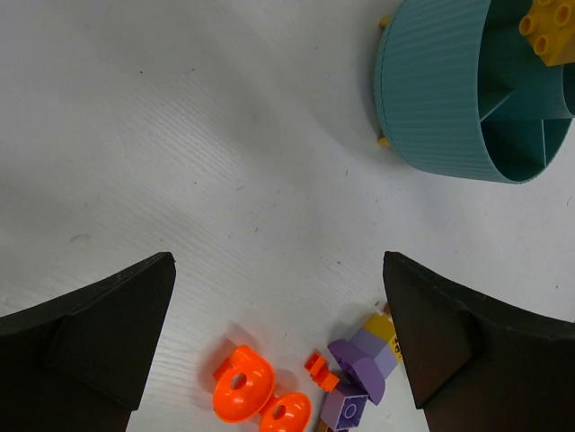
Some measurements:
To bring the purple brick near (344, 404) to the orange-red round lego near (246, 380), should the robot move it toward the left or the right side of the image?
left
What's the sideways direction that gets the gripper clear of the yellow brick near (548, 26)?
left
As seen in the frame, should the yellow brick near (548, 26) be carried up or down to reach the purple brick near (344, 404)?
down
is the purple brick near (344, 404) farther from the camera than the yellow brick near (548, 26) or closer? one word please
farther
